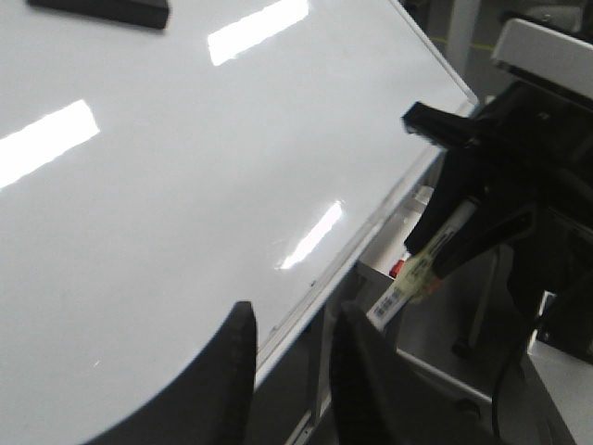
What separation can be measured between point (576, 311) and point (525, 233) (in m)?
0.295

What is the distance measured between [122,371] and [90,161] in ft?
0.527

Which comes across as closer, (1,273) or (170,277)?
(1,273)

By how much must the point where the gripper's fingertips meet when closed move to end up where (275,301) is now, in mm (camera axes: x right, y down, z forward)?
(-18, 53, 285)

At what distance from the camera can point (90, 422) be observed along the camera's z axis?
0.948 feet

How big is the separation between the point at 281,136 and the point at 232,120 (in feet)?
0.191

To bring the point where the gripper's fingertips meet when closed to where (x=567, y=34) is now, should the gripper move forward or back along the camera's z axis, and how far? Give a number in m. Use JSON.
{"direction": "forward", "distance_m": 0.093}

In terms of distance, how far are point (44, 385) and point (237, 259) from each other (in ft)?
0.547

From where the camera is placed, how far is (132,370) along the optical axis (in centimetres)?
31.3

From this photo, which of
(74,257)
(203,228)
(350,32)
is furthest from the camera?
(350,32)

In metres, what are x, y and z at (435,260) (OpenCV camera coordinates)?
(0.081, 0.033, 0.270)

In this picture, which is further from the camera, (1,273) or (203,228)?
(203,228)

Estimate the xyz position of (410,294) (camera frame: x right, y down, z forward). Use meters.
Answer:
(0.070, 0.055, 0.280)

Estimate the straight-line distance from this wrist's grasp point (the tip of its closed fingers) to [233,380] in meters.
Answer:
0.040

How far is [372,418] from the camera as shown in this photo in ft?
0.247

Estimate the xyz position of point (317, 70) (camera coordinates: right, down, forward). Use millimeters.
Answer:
(25, -167, 575)

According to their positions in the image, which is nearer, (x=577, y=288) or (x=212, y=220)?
(x=212, y=220)

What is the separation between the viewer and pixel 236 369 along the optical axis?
0.266 feet

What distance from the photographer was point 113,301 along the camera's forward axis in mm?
325

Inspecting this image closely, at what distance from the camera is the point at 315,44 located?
1.953ft

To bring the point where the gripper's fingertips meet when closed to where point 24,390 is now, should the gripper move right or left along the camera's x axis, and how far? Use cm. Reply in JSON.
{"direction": "left", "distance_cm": 16.4}

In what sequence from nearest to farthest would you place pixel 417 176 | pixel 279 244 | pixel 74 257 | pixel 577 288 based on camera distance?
pixel 74 257, pixel 279 244, pixel 577 288, pixel 417 176

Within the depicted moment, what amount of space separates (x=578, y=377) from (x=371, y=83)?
1.400 feet

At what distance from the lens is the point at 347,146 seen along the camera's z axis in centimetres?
54.9

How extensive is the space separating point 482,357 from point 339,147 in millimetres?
1200

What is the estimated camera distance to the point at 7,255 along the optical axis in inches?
11.90

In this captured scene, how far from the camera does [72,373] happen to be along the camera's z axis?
0.966 ft
